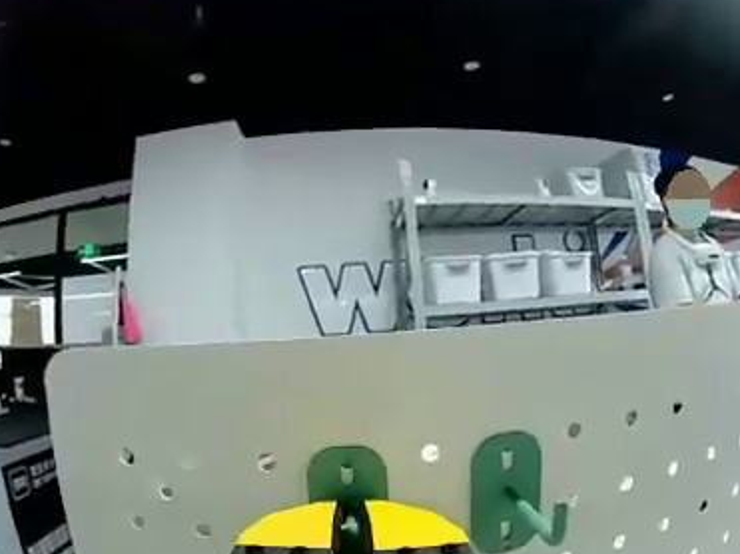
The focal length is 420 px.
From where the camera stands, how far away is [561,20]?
1.91 metres

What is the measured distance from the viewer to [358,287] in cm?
265.7

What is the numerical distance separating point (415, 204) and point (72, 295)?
286.6 centimetres

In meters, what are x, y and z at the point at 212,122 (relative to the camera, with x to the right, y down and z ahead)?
(-1.080, -1.095, 2.668)

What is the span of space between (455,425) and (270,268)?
2.58 metres

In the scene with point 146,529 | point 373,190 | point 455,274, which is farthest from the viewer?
point 373,190

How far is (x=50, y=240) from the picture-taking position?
297.0cm

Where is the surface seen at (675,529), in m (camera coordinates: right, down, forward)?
(0.134, 0.104, 0.121)

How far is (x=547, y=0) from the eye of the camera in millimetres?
1786

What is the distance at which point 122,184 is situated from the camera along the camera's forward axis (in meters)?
3.05

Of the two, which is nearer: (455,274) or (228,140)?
(455,274)

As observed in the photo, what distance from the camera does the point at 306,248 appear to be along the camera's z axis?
2.67 metres

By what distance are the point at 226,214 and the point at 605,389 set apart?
267.1 cm

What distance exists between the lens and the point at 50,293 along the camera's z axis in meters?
2.92

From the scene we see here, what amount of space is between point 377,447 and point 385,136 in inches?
115.35

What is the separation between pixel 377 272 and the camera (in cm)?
267.8

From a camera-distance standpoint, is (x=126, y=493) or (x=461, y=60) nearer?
(x=126, y=493)
